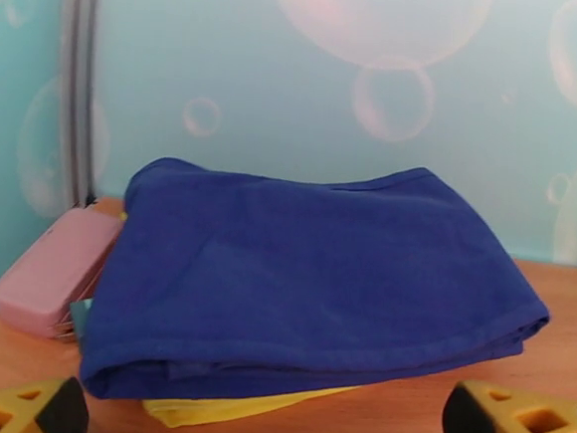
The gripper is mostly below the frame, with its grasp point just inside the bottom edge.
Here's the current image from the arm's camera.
Q1. Please say if the trousers @ <303, 281> is on the left or right of the tool.
A1. right

Q2. Approach-axis distance from fingertips to the trousers @ <303, 281>, please.
A2. 17.3 centimeters

